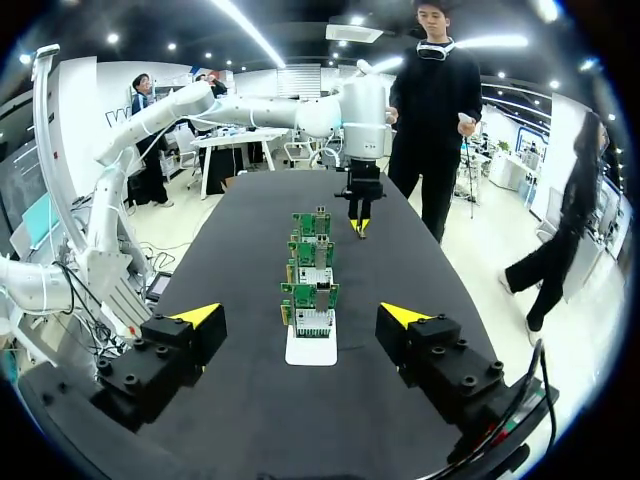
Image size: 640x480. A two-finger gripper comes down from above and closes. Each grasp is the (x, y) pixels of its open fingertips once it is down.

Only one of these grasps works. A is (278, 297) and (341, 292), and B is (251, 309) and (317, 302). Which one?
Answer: A

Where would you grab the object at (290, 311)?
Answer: [[275, 296], [345, 303]]

